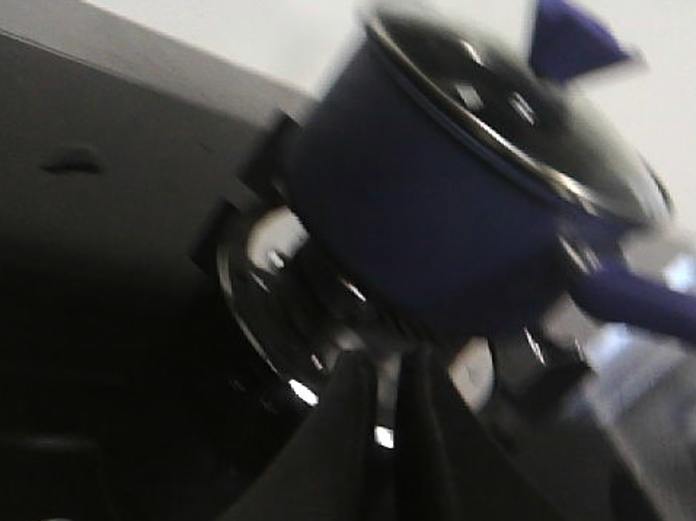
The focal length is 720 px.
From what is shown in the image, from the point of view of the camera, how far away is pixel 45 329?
28.8cm

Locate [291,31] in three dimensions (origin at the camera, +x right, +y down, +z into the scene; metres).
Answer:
(-0.043, -0.177, 0.545)

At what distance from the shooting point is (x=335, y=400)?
9.4cm

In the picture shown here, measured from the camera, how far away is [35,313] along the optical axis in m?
0.292

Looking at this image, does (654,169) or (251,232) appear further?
(654,169)

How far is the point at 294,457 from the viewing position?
0.269 ft

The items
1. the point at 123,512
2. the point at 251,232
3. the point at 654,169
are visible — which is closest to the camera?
the point at 123,512

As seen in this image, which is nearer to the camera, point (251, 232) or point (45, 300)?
point (45, 300)

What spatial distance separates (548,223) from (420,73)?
7.2 centimetres

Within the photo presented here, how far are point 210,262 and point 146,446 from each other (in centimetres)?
10.8

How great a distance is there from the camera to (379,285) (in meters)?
0.291

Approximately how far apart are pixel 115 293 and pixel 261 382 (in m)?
0.073

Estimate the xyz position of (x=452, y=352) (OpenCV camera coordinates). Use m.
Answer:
(0.048, 0.042, 0.331)

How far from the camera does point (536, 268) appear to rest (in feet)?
0.886

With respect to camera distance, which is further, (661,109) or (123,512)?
(661,109)

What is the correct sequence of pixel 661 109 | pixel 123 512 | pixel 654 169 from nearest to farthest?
pixel 123 512, pixel 661 109, pixel 654 169

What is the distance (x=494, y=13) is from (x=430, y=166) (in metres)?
0.366

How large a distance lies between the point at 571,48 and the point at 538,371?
0.194 m

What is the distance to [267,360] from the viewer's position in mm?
324

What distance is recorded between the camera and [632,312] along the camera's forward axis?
0.798ft

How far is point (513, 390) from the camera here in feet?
1.267

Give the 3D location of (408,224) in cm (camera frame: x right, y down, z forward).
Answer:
(2.3, -1.4, 27.3)

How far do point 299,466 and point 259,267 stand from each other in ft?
0.939
